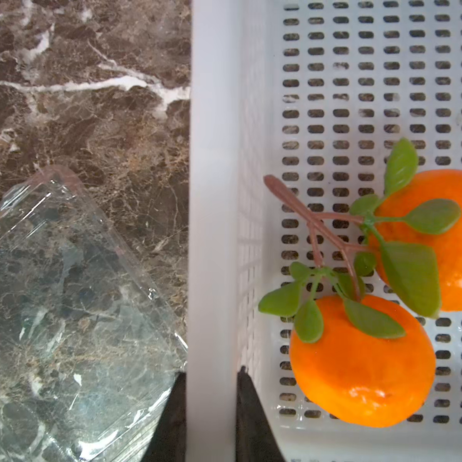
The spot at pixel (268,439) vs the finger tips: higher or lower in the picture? lower
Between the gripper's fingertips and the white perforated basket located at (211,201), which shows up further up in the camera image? the white perforated basket located at (211,201)
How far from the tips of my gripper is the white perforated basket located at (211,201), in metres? approximately 0.066 metres
